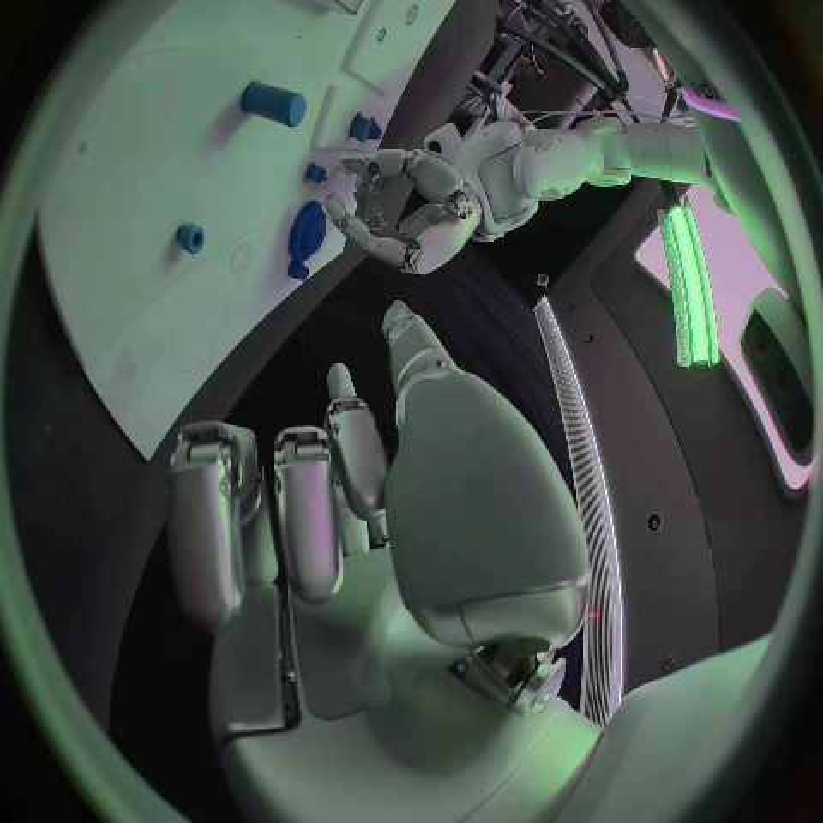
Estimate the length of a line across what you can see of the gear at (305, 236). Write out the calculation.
Physical span ≈ 5.5 cm
Edges: (295, 257), (320, 207)
Span in the image = √((320 − 295)² + (257 − 207)²) = 56 px
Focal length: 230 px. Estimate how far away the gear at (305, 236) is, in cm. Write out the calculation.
Depth = focal length × physical span / span in the image = 230 × 5.5 / 56 = 22.6 cm
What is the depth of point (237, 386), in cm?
26.5
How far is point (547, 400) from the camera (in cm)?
181.9
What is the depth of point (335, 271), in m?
0.442
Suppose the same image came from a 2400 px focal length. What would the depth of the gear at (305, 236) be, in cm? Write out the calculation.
Depth = focal length × physical span / span in the image = 2400 × 5.5 / 56 = 235.7 cm
